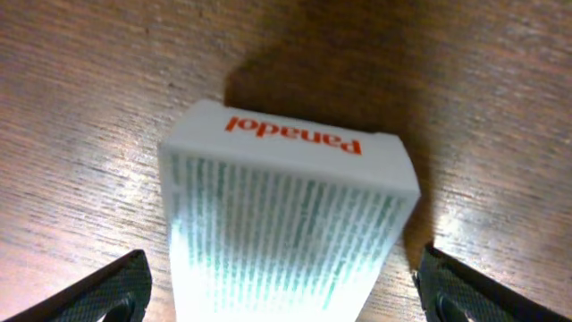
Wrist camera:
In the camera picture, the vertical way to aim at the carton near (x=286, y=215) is up.
